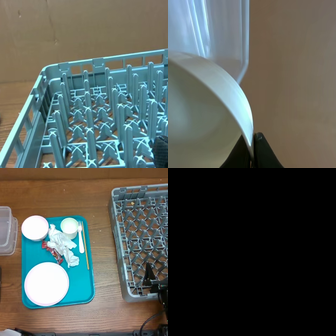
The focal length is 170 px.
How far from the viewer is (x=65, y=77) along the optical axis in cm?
46.9

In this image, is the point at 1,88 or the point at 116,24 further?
the point at 1,88

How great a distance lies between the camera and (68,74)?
480 mm

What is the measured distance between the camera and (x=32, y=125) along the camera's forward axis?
30.4 cm

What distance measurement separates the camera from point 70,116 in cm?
42.3

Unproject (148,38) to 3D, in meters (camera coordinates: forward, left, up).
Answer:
(0.561, -0.204, 0.146)

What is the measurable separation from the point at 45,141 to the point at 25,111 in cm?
8.5

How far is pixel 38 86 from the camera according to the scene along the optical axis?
0.375 meters

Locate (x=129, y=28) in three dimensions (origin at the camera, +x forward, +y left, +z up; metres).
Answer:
(0.551, -0.141, 0.174)

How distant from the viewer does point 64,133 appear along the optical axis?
12.21 inches

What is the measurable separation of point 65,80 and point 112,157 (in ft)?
0.787

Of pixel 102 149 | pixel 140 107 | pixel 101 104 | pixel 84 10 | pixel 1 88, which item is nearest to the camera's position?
pixel 102 149

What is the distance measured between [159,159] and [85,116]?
1.073 feet

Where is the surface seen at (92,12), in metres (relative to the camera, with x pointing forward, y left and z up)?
(0.532, -0.026, 0.222)

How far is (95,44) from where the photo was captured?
580 millimetres

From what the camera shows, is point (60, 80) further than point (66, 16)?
No

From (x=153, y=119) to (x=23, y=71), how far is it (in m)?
0.497

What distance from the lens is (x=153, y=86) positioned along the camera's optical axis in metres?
0.475

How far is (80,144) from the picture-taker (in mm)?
318

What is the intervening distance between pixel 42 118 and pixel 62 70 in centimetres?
16.0

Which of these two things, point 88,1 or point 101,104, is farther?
point 88,1

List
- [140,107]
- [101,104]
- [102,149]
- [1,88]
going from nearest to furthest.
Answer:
[102,149], [140,107], [101,104], [1,88]

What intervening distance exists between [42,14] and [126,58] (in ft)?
0.986
